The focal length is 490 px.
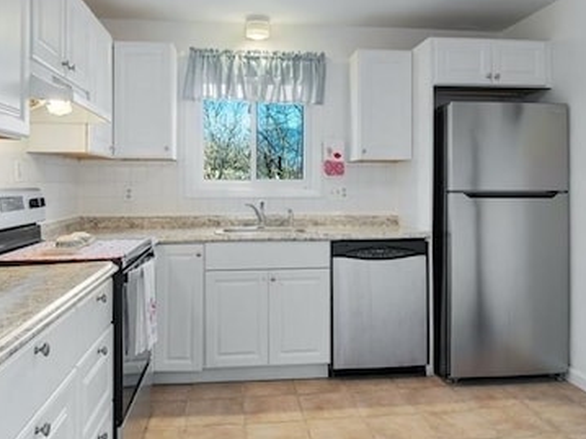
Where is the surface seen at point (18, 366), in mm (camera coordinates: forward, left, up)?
(1075, 607, -324)

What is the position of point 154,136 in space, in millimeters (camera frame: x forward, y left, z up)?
(3266, 942, 566)

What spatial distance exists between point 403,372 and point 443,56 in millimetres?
2095

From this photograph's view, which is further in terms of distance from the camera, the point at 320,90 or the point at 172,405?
the point at 320,90

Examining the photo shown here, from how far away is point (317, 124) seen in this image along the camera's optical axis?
12.3 ft

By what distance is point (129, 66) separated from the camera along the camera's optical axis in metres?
3.20

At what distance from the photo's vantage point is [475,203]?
3032 mm

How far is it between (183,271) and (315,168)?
1.33 metres

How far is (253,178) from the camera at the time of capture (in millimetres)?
3740

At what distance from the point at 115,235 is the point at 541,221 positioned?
2.66 meters

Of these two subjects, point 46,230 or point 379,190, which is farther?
point 379,190

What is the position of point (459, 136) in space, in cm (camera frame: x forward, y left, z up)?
(299, -101, 51)

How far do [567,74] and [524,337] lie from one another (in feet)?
5.50

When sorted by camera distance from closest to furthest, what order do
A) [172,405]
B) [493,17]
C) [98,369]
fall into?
1. [98,369]
2. [172,405]
3. [493,17]

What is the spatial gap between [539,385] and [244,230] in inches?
84.2

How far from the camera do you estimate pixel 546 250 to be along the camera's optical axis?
3.09 metres

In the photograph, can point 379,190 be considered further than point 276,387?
Yes

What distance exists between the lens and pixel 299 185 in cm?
376

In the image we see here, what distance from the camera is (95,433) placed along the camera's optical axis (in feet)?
5.57

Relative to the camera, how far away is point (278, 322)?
312 cm

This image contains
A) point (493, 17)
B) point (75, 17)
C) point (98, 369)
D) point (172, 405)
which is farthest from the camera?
point (493, 17)

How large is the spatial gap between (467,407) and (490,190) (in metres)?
1.27

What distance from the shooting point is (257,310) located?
122 inches
